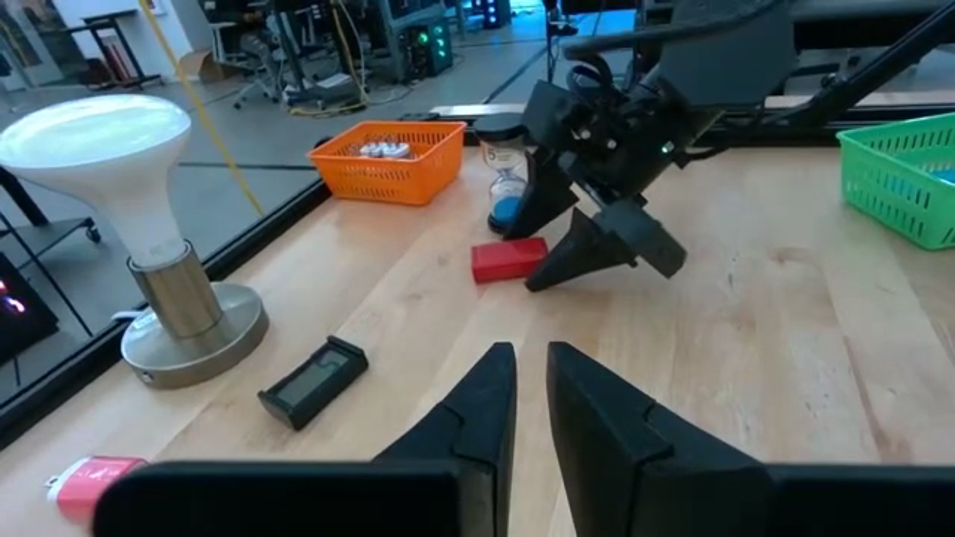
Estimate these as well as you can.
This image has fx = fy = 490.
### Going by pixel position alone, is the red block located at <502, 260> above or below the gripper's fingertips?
above

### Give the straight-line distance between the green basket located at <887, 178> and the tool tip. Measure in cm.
about 38.7cm

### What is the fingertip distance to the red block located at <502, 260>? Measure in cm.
about 27.3cm

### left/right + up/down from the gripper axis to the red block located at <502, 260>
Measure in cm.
right by 0.5cm and down by 6.5cm

